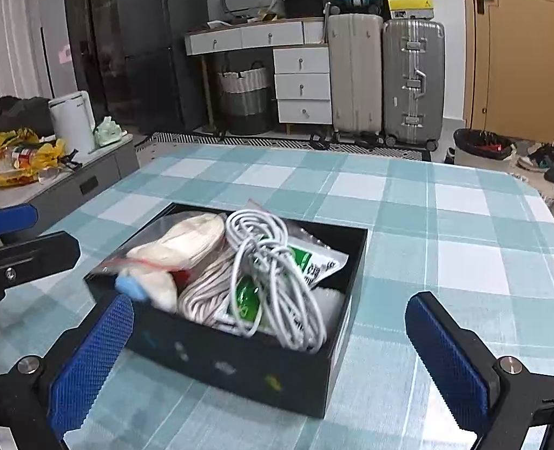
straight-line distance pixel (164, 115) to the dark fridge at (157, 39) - 0.58 metres.
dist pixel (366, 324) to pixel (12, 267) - 0.24 metres.
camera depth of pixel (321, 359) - 0.15 metres.
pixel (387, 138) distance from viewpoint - 1.79 metres.
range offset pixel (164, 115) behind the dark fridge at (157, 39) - 0.33 metres.
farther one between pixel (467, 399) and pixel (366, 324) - Pixel (366, 324).
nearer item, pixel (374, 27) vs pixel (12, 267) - Pixel (12, 267).
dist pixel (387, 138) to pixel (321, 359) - 1.84 metres.
